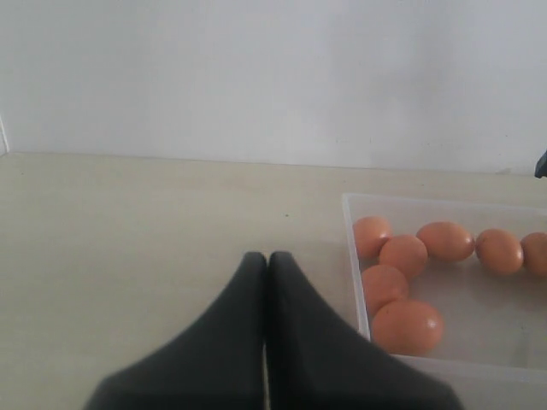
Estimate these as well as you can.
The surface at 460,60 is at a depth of 0.60 m.
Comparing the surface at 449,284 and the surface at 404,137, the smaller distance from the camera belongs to the surface at 449,284.
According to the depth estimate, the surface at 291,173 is 0.68 m from the camera.
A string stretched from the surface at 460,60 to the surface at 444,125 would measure 0.10 m.
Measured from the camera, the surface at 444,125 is 0.66 m away.
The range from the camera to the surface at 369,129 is 0.67 m.
